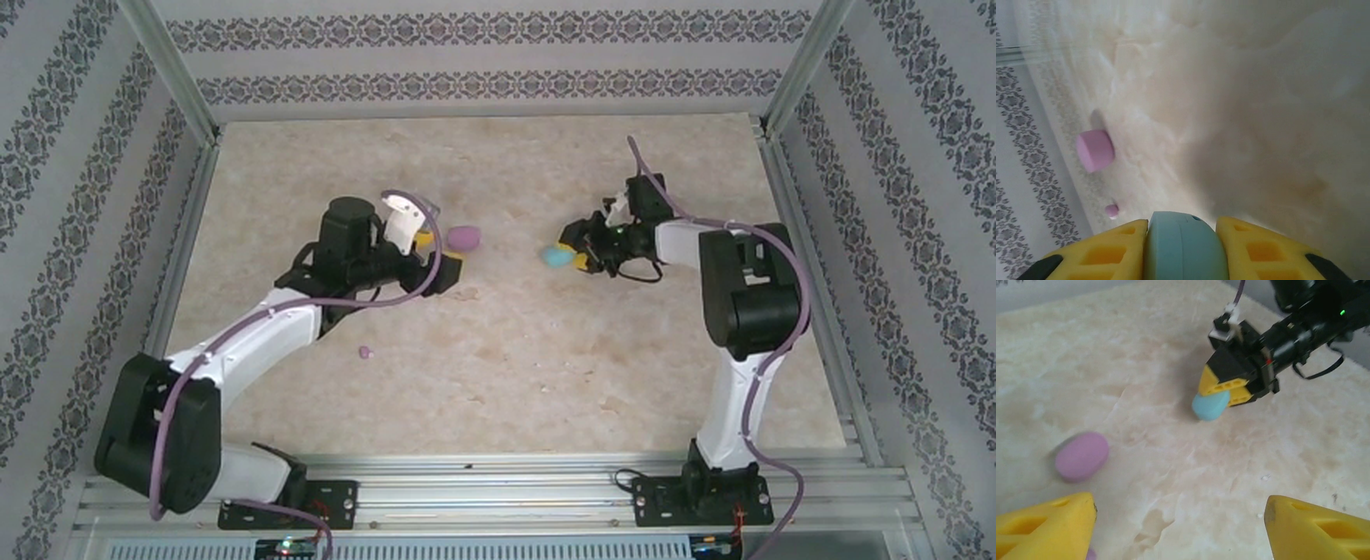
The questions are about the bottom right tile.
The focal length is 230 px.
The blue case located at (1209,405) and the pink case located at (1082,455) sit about one hundred sixty-six millimetres from each other.
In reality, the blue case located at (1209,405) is thirty-three millimetres wide.
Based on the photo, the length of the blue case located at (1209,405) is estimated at forty-seven millimetres.
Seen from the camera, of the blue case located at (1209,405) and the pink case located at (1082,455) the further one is the blue case.
